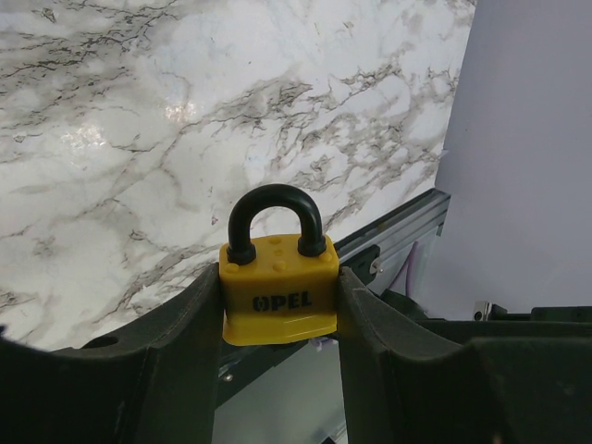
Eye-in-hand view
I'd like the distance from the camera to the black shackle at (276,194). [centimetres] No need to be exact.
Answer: It's 12 cm away.
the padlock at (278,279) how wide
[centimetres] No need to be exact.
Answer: About 4 cm, judging by the image.
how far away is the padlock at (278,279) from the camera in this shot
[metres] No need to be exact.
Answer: Close to 0.13 m.
